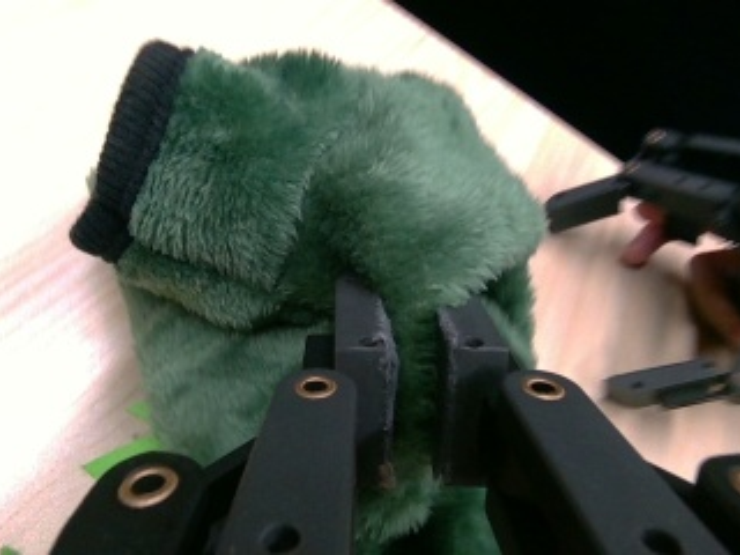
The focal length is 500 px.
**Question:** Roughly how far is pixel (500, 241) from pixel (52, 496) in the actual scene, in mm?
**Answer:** ~130 millimeters

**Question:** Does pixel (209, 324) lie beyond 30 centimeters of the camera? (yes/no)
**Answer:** No.

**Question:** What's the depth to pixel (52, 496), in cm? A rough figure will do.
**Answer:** Depth: 13 centimeters.

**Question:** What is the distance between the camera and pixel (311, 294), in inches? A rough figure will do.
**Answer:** Pixel (311, 294) sits about 4 inches away.

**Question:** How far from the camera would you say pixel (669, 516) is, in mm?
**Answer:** Its depth is about 50 millimeters.

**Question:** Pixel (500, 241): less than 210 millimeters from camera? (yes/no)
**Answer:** Yes.

